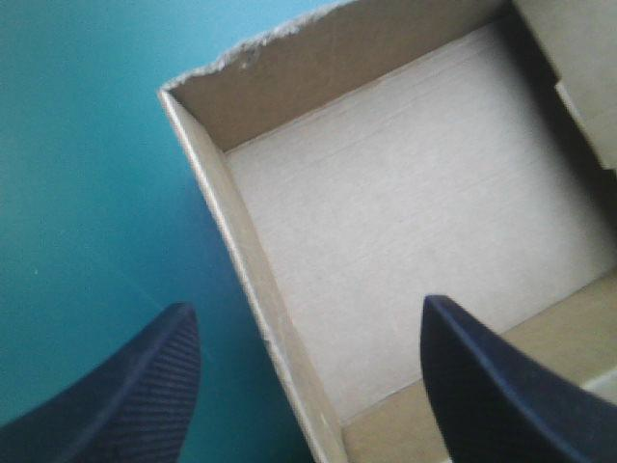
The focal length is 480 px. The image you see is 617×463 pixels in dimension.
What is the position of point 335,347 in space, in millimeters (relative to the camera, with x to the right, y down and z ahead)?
(18, 84, 287)

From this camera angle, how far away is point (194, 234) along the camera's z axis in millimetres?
300

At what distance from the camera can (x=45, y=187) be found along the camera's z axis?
0.997ft

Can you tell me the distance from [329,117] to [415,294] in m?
0.127

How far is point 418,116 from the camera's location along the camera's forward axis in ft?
1.039

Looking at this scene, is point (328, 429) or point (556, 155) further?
point (556, 155)

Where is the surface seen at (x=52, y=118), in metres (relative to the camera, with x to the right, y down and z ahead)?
(-0.164, -0.058, 0.313)

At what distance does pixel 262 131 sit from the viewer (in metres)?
0.308

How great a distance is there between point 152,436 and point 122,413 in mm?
17

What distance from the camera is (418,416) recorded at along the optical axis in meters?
0.249

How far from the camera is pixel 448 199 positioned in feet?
1.003

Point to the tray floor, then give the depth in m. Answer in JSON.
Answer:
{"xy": [415, 212], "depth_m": 0.304}

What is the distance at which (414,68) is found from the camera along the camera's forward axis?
1.060 feet

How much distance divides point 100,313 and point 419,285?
195 millimetres

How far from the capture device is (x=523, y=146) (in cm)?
31.3

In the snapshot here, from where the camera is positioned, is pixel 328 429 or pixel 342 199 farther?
pixel 342 199

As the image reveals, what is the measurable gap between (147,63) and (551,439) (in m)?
0.320
